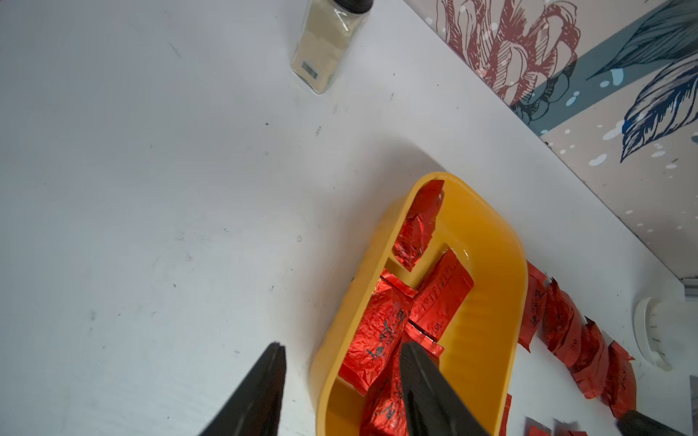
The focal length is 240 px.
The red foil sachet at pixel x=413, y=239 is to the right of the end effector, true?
Yes.
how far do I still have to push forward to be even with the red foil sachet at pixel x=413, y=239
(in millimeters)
130 mm.
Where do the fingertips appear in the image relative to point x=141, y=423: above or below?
Above.
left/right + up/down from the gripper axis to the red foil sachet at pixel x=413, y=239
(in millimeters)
Right by 63 mm, down by 35 mm.
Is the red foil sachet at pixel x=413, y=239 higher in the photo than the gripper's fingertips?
Yes.
